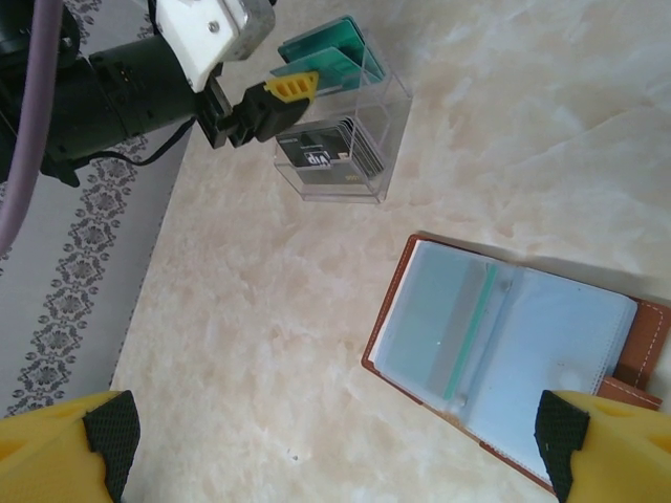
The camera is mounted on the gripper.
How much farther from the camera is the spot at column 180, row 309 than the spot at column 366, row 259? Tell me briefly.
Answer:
Depth difference is 20.6 cm.
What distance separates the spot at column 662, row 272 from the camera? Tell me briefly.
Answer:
It's 19.6 cm away.
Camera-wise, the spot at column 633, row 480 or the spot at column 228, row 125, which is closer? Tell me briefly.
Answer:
The closer one is the spot at column 633, row 480.
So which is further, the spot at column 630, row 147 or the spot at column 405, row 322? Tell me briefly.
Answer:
The spot at column 405, row 322, it's more distant.
